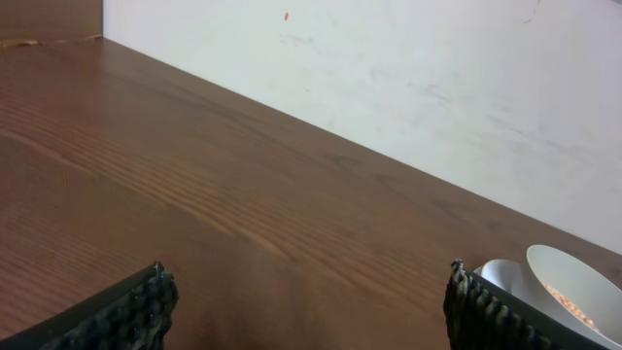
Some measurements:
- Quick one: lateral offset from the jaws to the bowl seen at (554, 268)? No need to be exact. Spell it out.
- Right: two hundred seventy-seven millimetres.
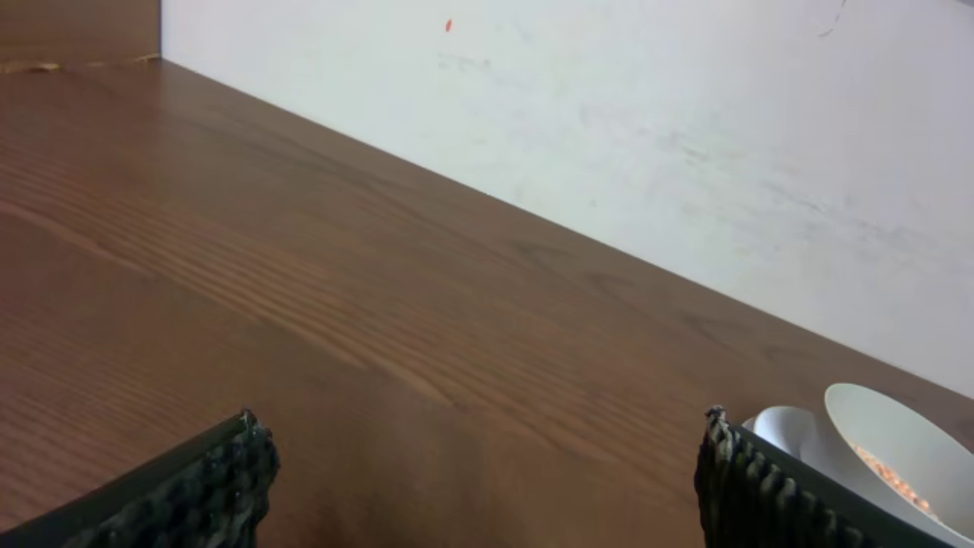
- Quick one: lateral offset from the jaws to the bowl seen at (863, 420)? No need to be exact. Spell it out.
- Right: two hundred seventy-four millimetres.
